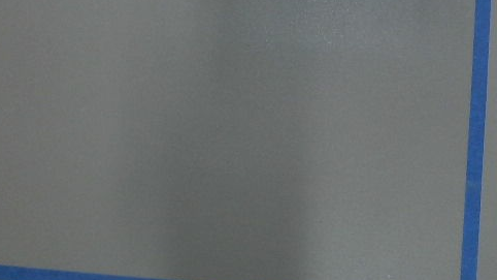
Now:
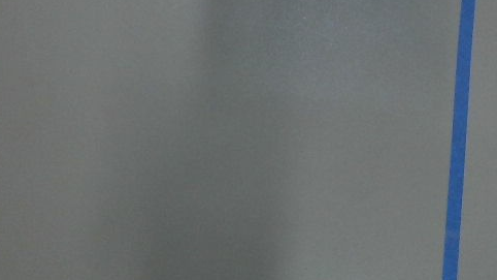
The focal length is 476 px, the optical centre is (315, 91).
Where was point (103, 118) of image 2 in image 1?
[109, 74]
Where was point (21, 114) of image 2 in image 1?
[27, 73]
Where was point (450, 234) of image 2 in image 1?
[470, 184]
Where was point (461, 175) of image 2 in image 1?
[482, 122]
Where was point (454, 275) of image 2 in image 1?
[475, 226]
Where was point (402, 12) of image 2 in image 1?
out of view
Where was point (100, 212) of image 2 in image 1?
[111, 169]
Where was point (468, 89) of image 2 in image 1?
[488, 32]
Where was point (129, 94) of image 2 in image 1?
[134, 49]
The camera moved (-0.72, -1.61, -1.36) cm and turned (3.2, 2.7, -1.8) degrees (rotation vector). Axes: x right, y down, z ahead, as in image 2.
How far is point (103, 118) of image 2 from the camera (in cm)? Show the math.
Match in image 1: (109, 74)
Lens distortion: small
Without the rotation = (109, 74) rotated by (-3.2, -2.7, 1.8) degrees = (82, 94)
Parallax in y = 94 - 118 = -24 px
Pixels from centre = 94 - 91 = 3 px
Depth = (focal length * move down - pixels from centre * move ahead) / parallax = (476 * (-1.61) - 3 * (-1.36)) / (-24) = (-766.36 - (-4.08)) / (-24) = -762.28 / (-24) = 31.8 cm
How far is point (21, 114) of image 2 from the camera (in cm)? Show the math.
Match in image 1: (27, 73)
Lens distortion: small
Without the rotation = (27, 73) rotated by (-3.2, -2.7, 1.8) degrees = (-4, 90)
Parallax in x = -4 - 21 = -25 px
Pixels from centre = -4 - 315 = -319 px
Depth = (focal length * move right - pixels from centre * move ahead) / parallax = (476 * (-0.72) - (-319) * (-1.36)) / (-25) = (-342.72 - 433.84) / (-25) = -776.56 / (-25) = 31.1 cm
